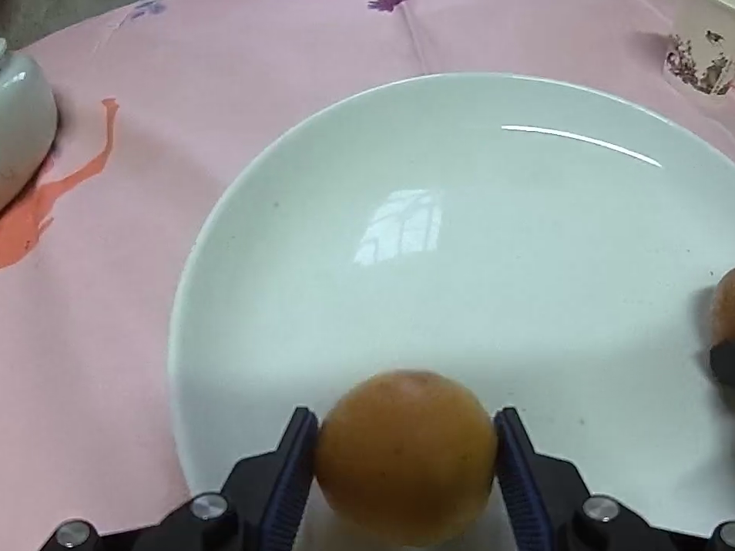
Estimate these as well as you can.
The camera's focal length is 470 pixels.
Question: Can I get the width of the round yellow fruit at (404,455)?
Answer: Maybe 1.7 inches.

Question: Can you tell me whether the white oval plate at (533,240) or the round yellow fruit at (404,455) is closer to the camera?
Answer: Closer: the round yellow fruit

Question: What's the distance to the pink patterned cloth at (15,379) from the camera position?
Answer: Approximately 5.7 inches.

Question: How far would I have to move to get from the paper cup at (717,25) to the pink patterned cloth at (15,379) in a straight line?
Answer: I'd say 16.8 inches.

